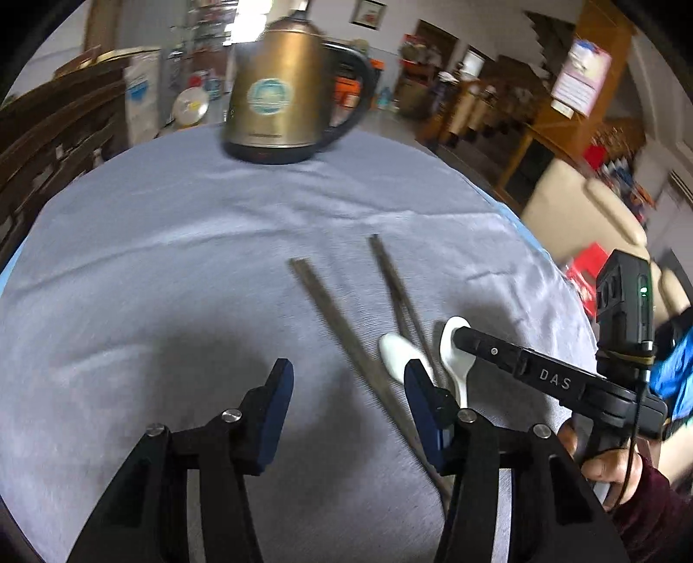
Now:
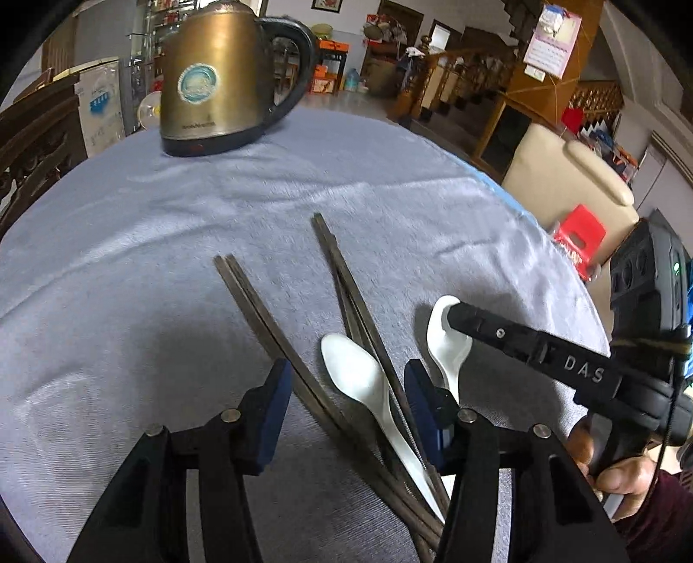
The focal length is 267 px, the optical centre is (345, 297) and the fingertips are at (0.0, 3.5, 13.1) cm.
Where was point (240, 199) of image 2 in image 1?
[306, 211]
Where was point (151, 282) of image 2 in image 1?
[228, 272]
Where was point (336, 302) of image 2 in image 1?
[390, 308]
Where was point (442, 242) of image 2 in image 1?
[471, 270]
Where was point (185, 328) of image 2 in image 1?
[254, 316]
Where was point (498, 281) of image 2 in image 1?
[514, 308]
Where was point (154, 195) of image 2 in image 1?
[222, 192]
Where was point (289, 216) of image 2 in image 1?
[348, 233]
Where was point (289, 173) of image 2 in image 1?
[347, 194]
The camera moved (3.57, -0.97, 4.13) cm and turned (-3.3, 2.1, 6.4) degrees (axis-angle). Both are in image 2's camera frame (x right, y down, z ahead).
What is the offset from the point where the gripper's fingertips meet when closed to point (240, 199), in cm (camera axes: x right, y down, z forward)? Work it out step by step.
Match in image 1: (306, 211)
Lens distortion: too large to triangulate
Depth ≈ 22.3 cm
Right of the camera ≈ -9.8 cm
Down from the camera ≈ -9.2 cm
Offset = (right, down, depth) - fingertips = (-9.8, -9.2, 22.3) - (0.0, 3.5, 13.1) = (-9.8, -12.7, 9.2) cm
If I closed now, would that point be between the fingertips? no
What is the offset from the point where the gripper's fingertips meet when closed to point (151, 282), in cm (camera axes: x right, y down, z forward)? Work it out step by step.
Match in image 1: (228, 272)
Lens distortion: too large to triangulate
Depth ≈ 15.4 cm
Right of the camera ≈ -14.0 cm
Down from the camera ≈ -1.1 cm
Offset = (right, down, depth) - fingertips = (-14.0, -1.1, 15.4) - (0.0, 3.5, 13.1) = (-14.0, -4.6, 2.3) cm
If I closed now, would that point be between the fingertips? no
